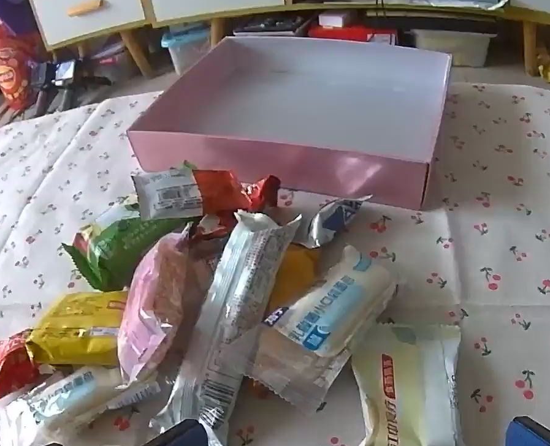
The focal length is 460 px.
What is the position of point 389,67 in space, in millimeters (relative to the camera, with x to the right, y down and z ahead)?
(110, -163, 444)

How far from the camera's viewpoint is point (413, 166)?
30.4cm

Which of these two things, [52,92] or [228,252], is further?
[52,92]

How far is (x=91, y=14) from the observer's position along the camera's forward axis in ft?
3.838

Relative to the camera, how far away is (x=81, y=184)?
0.420m

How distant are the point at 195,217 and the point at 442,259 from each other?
0.546 ft

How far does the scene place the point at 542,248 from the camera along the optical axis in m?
0.284

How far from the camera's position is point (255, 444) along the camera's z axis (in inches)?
8.77

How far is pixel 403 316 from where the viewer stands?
26.4cm

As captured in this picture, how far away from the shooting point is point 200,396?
0.227 meters

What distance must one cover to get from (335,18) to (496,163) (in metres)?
0.898

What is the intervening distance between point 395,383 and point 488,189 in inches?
7.52

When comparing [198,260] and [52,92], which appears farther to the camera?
[52,92]

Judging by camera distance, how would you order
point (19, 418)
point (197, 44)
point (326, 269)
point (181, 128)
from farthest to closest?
point (197, 44)
point (181, 128)
point (326, 269)
point (19, 418)

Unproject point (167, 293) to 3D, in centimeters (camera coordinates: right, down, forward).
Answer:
(-5.8, 3.6, 24.0)

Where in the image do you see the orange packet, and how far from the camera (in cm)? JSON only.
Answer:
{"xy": [294, 272], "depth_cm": 27.0}

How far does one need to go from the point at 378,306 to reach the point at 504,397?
8.8cm

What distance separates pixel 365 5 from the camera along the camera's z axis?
103.1 centimetres
